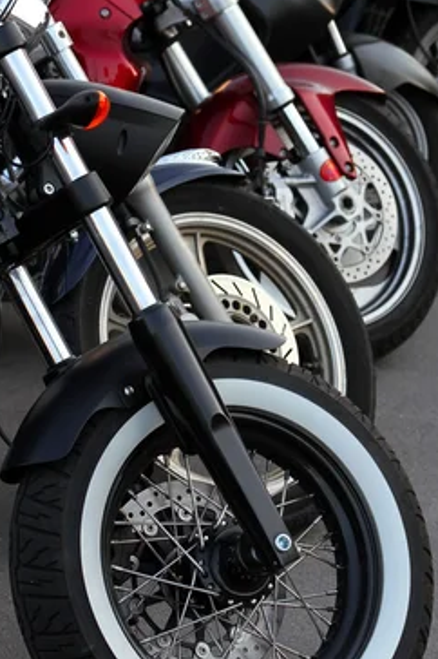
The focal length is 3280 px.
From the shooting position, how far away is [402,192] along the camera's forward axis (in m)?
8.67

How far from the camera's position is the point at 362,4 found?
34.3 ft

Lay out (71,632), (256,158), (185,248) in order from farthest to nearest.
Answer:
(256,158)
(185,248)
(71,632)

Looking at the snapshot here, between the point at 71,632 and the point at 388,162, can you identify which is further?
the point at 388,162

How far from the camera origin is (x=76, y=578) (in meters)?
5.08

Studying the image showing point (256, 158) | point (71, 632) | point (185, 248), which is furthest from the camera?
point (256, 158)

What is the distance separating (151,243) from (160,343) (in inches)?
59.2

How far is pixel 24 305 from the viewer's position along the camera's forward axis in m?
5.41

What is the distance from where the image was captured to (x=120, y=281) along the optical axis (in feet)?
17.1

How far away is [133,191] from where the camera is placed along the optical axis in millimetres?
6018

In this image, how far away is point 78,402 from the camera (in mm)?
5138

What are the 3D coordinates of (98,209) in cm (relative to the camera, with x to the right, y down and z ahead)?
(-19, -19, 517)

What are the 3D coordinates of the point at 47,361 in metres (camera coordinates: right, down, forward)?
(-0.28, 0.05, 5.42)

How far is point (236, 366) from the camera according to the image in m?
5.30

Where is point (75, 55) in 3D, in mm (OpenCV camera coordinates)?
(-345, -656, 7853)

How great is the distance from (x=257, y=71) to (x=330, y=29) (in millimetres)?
1431

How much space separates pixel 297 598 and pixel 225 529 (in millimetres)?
269

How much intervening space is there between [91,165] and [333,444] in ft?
2.08

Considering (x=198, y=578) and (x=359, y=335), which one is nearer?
(x=198, y=578)

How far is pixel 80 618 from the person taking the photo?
5056 millimetres

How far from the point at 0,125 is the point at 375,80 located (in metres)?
4.11

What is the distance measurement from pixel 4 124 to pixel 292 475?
75cm

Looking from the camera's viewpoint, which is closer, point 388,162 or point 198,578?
point 198,578
